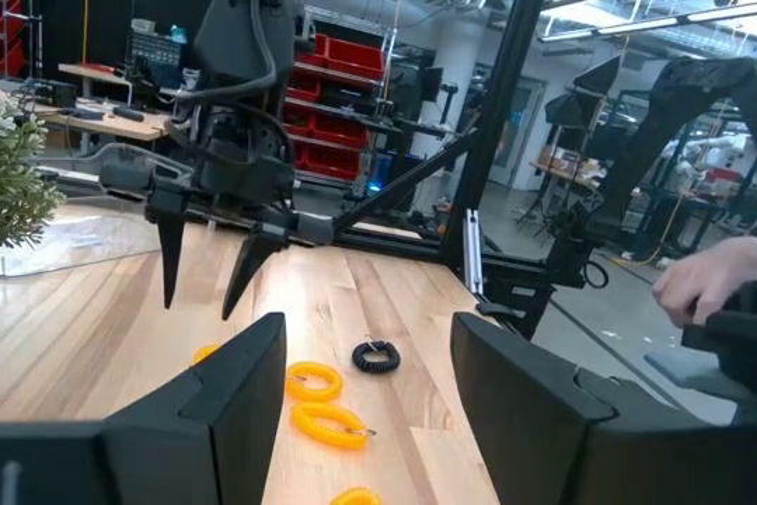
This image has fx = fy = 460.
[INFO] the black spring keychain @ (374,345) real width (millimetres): 48
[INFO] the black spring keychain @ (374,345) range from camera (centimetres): 48
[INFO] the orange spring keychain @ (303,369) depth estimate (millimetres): 421
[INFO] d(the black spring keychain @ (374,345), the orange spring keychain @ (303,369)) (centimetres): 9
